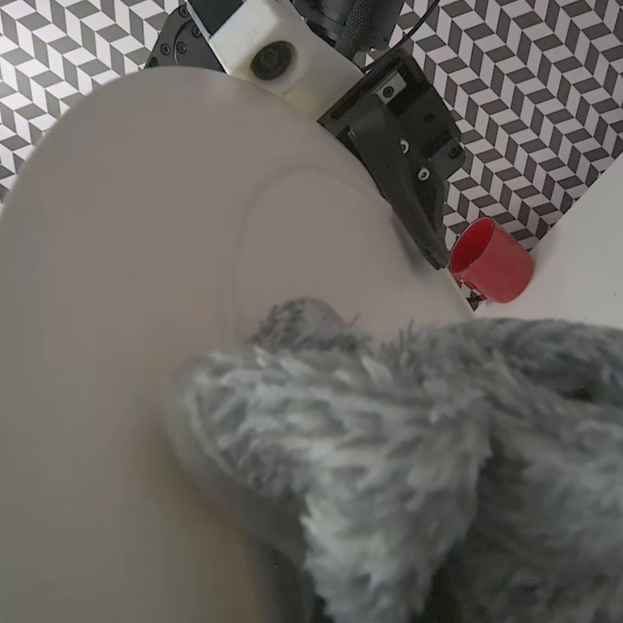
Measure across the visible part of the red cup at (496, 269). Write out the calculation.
True size ≈ 10.9 cm
Endpoints: (460, 235), (521, 293)
Apparent size = √((521 − 460)² + (293 − 235)²) = 84 px
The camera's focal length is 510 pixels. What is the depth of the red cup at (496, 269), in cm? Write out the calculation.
Distance = focal length × true size ÷ apparent size = 510 × 10.9 ÷ 84 = 66.2 cm
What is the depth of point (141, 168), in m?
0.10
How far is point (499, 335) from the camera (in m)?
0.09
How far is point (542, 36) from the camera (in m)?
0.67
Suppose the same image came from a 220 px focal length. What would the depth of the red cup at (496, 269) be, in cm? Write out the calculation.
Distance = focal length × true size ÷ apparent size = 220 × 10.9 ÷ 84 = 28.5 cm
